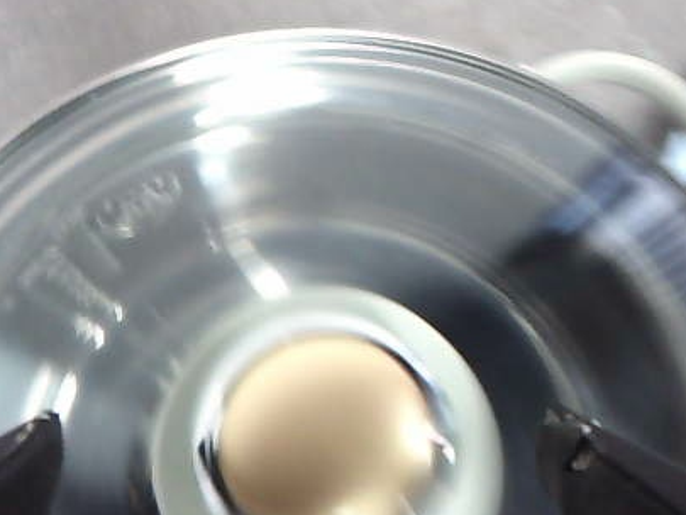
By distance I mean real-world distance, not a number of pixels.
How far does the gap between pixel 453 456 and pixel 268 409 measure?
0.04 meters

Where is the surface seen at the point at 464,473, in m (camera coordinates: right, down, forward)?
(0.025, 0.045, 0.160)

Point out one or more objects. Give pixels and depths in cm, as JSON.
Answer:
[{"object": "knob", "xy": [326, 436], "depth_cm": 14.4}]

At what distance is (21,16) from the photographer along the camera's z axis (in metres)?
0.39

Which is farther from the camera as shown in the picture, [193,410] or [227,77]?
[227,77]

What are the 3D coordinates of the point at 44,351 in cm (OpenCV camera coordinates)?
(-8.6, 2.7, 21.7)

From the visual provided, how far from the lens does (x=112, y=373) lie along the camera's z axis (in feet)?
0.74

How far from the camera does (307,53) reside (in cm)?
22.4

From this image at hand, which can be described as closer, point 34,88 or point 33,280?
point 33,280

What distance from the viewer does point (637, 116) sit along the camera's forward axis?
0.37 m

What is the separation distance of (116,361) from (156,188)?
0.174ft

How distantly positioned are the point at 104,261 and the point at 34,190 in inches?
1.10

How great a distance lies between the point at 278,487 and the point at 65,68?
297 millimetres

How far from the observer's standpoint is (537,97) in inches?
8.70

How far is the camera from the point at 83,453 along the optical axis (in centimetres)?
21.6

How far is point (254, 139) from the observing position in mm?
228

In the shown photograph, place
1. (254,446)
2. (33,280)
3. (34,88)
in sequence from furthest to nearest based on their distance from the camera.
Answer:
(34,88) > (33,280) > (254,446)

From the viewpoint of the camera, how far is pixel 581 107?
0.726 feet
